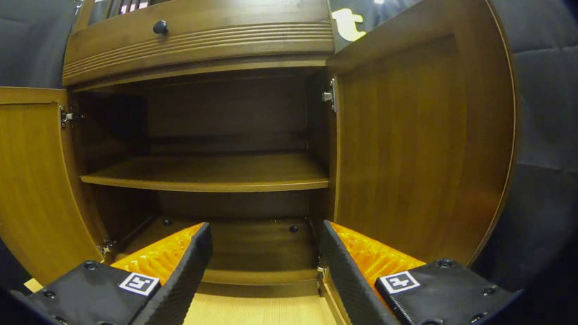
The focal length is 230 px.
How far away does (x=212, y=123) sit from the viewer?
66.1 centimetres

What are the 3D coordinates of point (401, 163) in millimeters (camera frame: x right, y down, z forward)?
(100, 4, 182)

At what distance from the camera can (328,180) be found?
0.377m

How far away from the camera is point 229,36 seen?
0.279m

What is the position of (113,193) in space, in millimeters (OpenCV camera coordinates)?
(-491, 123, 498)

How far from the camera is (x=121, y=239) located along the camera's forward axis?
0.509 m

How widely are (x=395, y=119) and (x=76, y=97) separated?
599mm

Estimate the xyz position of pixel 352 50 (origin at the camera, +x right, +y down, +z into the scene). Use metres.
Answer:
(0.078, -0.143, 0.223)

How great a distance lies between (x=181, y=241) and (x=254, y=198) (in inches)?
26.72

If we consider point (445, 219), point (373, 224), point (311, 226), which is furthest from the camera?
point (311, 226)

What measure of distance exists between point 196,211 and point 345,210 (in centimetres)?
63.7

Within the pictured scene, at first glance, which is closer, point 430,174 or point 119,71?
point 430,174

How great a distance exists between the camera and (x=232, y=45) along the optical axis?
0.926 ft

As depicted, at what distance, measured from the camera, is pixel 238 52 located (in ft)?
0.937

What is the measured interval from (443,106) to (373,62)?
0.355ft

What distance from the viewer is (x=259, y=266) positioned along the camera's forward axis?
545 millimetres

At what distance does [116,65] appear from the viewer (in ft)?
0.893

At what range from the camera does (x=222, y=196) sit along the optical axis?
0.778m

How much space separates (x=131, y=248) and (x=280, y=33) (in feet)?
2.427

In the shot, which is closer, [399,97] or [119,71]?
[399,97]

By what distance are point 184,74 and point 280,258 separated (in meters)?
0.560

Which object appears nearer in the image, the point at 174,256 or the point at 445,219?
the point at 174,256

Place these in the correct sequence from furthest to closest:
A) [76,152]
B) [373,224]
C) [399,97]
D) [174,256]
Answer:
[76,152] > [373,224] > [399,97] > [174,256]
